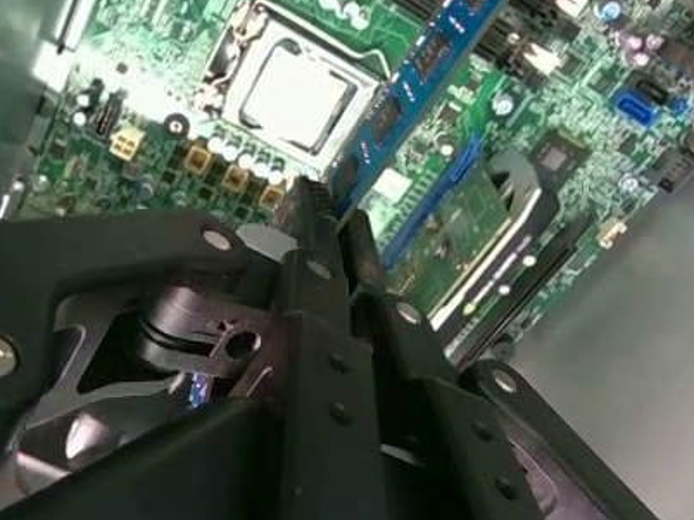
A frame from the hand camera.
Input: Work out how far the spot at pixel (465,261) is from the camera's viewpoint. Report lengths in mm.
Output: 248 mm.
Input: Estimate the distance between the camera and the spot at pixel (394,503). Report lengths in mm.
Output: 88 mm.
Input: How far into the scene is the spot at pixel (532,253), counting from the camera? Report lengths in mm.
Output: 322 mm.
Input: Under 70 mm from the camera, the spot at pixel (107,396)?
Output: No.
Input: Compare the depth of the spot at pixel (442,322) and the spot at pixel (273,266). Which is farther?
Output: The spot at pixel (442,322).
Input: Estimate how far the spot at pixel (465,261) lies from the spot at pixel (394,503) in the physical scene. Report lengths in mm.
Output: 167 mm.
Input: what depth is the spot at pixel (330,292) at
Report lengths in mm.
Output: 120 mm.
